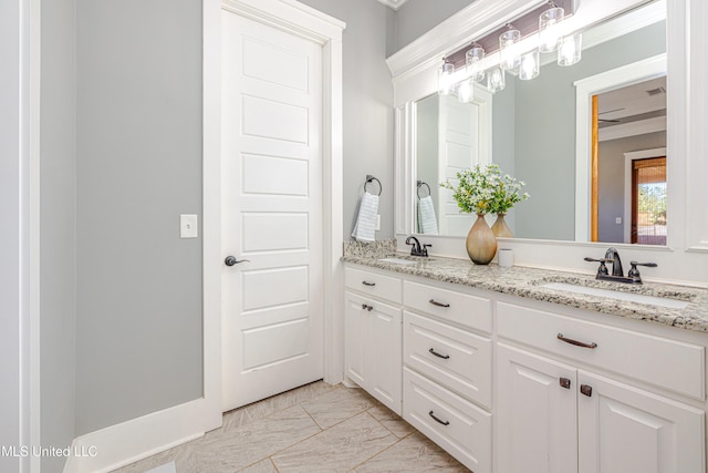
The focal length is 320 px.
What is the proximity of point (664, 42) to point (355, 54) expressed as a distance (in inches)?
69.2

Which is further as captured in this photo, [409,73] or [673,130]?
[409,73]

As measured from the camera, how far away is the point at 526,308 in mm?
1171

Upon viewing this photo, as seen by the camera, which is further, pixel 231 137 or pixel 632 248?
pixel 231 137

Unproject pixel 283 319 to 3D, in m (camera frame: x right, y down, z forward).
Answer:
(-0.47, 0.56, 2.13)

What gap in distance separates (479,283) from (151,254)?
1556mm

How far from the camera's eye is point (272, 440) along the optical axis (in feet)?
5.47

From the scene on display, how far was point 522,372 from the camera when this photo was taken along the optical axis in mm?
1178

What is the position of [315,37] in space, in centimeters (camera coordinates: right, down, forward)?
(-26, -138, 219)

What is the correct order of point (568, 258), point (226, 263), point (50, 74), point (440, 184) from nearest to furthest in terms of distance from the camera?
point (50, 74)
point (568, 258)
point (226, 263)
point (440, 184)

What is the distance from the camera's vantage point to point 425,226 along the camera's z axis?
238 centimetres

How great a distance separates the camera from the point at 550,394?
1096mm

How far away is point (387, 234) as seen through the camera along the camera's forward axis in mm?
2568

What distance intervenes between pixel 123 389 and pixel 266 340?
764 millimetres

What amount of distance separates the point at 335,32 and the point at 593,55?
1.57m

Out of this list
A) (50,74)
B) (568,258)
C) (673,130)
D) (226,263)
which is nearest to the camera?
(50,74)

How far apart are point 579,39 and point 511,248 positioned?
108 cm

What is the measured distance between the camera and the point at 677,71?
1.24 meters

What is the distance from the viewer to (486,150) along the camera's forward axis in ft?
6.44

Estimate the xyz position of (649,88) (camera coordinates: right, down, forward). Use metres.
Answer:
(1.24, -0.62, 1.33)

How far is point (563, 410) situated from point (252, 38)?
2437 mm

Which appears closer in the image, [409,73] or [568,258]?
[568,258]

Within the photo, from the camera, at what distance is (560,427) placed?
3.51 feet
